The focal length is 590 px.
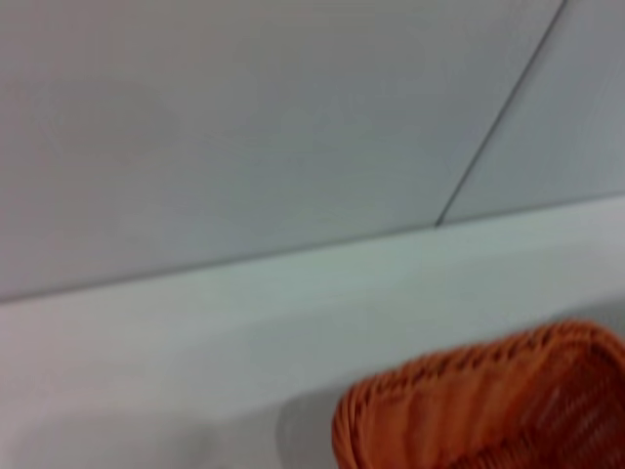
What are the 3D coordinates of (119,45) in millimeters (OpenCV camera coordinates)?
(-91, -94, 293)

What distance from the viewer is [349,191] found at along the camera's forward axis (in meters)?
0.469

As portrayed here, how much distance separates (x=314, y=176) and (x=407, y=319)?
0.154m

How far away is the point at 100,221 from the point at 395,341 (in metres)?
0.246

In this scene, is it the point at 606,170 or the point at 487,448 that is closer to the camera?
the point at 487,448

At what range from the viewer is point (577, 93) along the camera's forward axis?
467 millimetres

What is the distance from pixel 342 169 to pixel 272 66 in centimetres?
12.3

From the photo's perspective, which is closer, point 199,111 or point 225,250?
point 199,111

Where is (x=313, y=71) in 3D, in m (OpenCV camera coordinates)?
(0.005, -0.097, 0.351)

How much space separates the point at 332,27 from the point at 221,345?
245 mm

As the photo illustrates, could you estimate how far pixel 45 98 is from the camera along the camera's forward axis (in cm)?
30.4

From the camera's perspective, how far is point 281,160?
0.409 metres

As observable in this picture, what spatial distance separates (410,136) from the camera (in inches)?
17.19

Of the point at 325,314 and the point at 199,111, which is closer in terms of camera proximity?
the point at 199,111

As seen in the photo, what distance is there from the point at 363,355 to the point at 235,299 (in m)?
0.111

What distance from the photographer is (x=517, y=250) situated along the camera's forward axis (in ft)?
1.919

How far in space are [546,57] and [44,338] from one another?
40.3cm

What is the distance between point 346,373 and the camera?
455mm

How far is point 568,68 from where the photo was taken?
1.428ft

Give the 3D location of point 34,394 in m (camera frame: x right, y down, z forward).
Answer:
(-0.180, 0.105, 0.399)

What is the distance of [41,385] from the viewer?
0.404 metres
